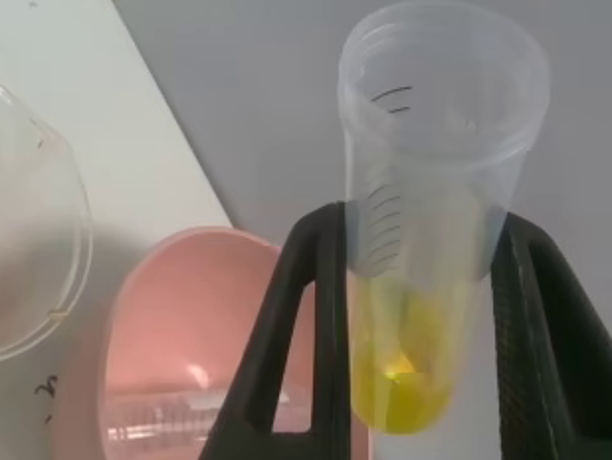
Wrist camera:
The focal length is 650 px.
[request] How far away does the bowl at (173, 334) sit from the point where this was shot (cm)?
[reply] Looks like 30.3 centimeters.
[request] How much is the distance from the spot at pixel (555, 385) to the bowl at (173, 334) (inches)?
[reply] About 9.5 inches, straight-line.
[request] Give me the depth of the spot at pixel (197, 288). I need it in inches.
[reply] The spot at pixel (197, 288) sits about 11.7 inches away.
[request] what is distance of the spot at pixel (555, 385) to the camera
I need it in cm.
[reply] The depth is 8.2 centimeters.
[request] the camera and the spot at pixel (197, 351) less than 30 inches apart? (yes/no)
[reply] yes
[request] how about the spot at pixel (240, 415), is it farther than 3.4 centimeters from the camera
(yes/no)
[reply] yes
